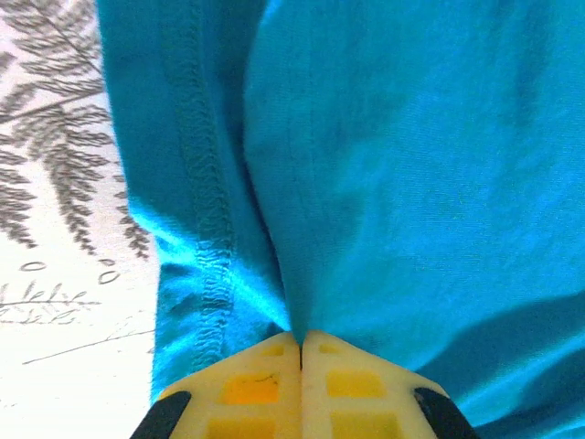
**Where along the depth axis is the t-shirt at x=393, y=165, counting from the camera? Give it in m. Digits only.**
0.104

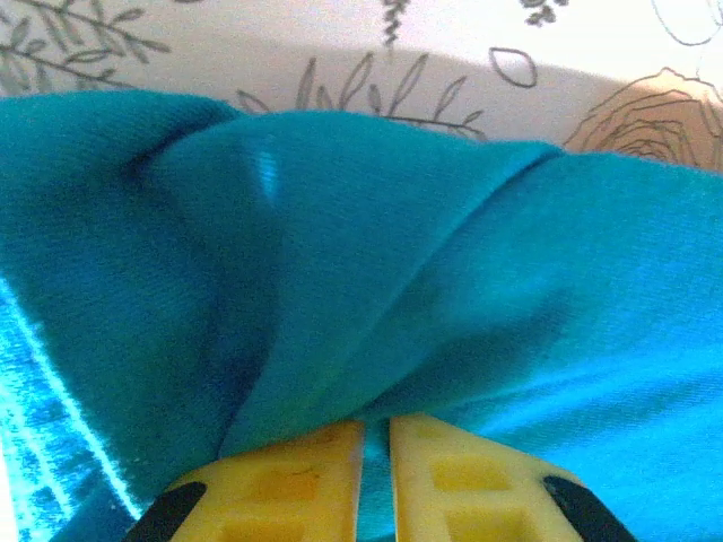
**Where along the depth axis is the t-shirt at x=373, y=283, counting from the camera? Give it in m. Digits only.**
0.065

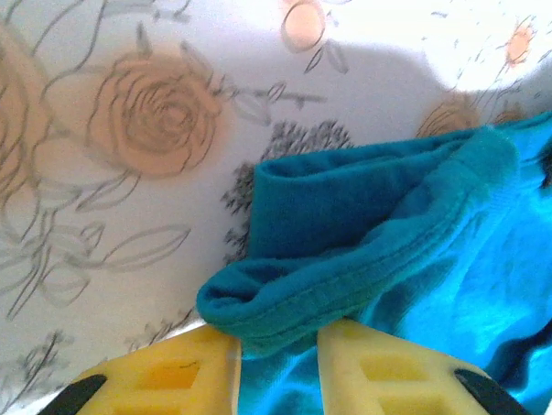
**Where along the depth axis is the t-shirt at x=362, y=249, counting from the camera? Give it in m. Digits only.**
0.085

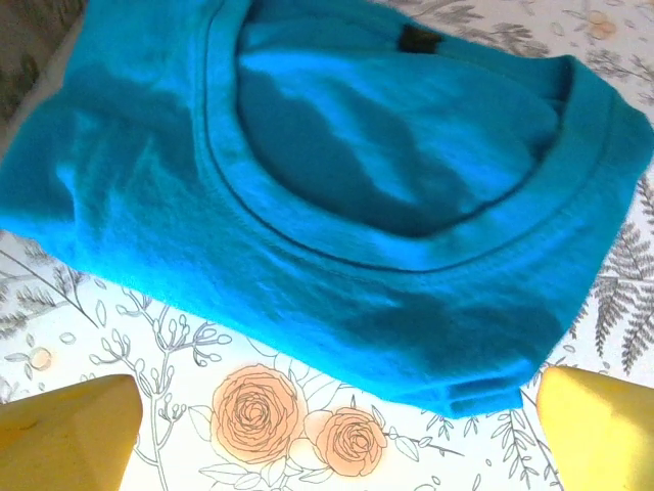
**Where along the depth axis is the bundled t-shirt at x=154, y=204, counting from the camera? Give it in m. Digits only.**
0.148

